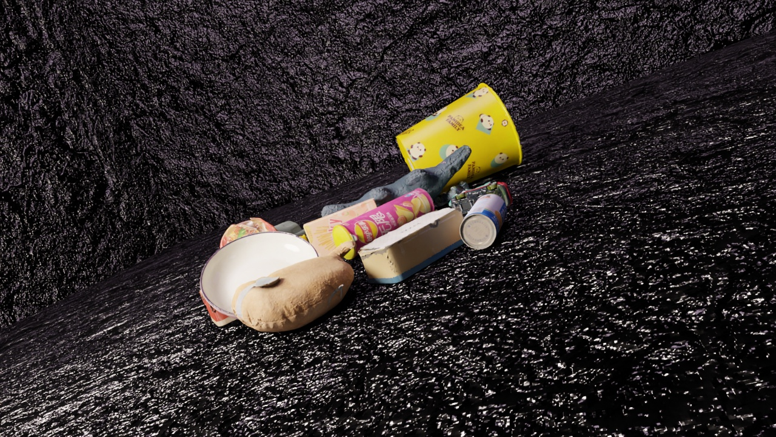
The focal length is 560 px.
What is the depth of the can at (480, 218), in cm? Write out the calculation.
Endpoints: (496, 194), (470, 247)
True size ~ 9.0 cm
Apparent size = sqrt((496 - 470)**2 + (247 - 194)**2) = 59 px
Distance from the camera = focal length * true size / apparent size = 560 * 9.0 / 59 = 85.4 cm
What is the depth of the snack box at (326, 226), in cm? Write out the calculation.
Endpoints: (305, 234), (376, 207)
True size ~ 15.9 cm
Apparent size = sqrt((376 - 305)**2 + (234 - 207)**2) = 76 px
Distance from the camera = focal length * true size / apparent size = 560 * 15.9 / 76 = 117.2 cm
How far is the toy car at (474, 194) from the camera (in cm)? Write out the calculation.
Endpoints: (449, 204), (510, 192)
True size ~ 11.2 cm
Apparent size = sqrt((510 - 449)**2 + (204 - 192)**2) = 62 px
Distance from the camera = focal length * true size / apparent size = 560 * 11.2 / 62 = 101.2 cm
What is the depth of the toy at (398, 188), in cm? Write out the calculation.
Endpoints: (321, 216), (471, 151)
True size ~ 36.2 cm
Apparent size = sqrt((471 - 321)**2 + (216 - 151)**2) = 163 px
Distance from the camera = focal length * true size / apparent size = 560 * 36.2 / 163 = 124.4 cm
